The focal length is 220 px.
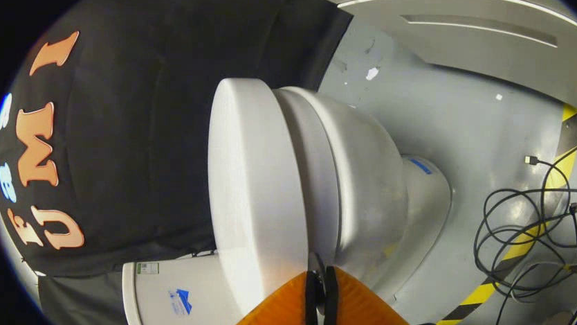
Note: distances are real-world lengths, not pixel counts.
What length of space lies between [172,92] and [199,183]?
1.875 ft

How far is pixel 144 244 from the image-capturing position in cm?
104.4

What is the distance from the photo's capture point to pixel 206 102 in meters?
0.935

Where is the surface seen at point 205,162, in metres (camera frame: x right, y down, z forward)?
(-0.434, -0.007, 1.101)

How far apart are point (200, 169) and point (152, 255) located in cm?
69.1

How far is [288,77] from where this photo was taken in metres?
1.090

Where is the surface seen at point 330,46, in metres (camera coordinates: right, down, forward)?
(0.187, -0.693, 0.983)

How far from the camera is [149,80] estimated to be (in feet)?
2.361

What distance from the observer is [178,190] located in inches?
42.55

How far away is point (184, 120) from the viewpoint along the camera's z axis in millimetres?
917

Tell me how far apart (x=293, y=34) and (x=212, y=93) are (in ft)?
1.670

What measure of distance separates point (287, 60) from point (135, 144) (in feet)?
2.791

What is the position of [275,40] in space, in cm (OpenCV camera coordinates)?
(-8.5, -66.8, 91.0)

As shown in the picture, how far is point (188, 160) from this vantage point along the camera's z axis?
1036 mm

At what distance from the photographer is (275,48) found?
0.938m

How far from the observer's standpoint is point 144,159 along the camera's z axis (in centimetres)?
88.5

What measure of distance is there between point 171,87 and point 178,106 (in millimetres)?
105
